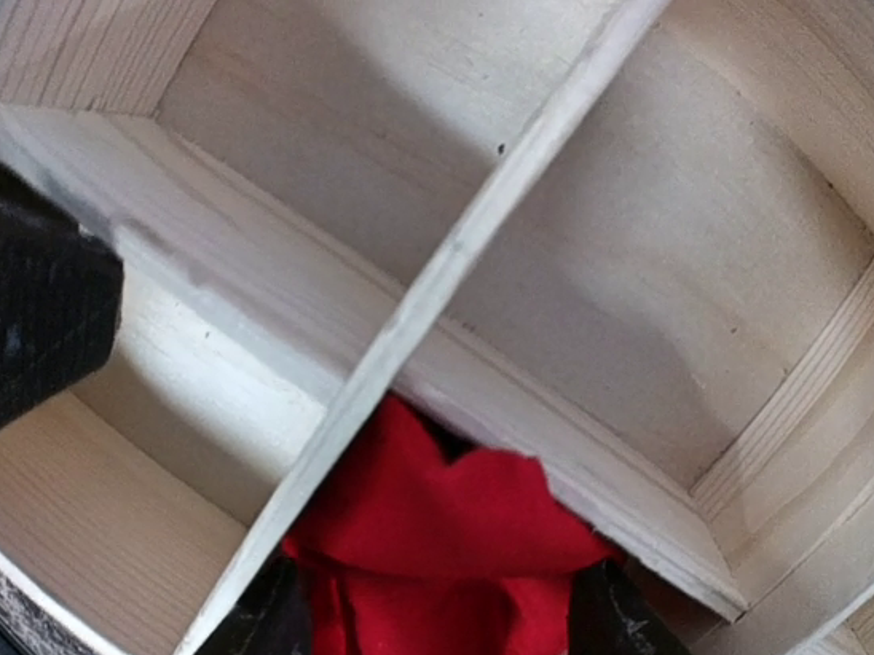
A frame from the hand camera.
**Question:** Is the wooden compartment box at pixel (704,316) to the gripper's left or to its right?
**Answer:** Right

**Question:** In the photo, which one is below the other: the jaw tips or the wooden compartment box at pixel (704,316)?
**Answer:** The jaw tips

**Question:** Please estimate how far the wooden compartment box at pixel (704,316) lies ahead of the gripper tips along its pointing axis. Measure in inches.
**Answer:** 1.7 in

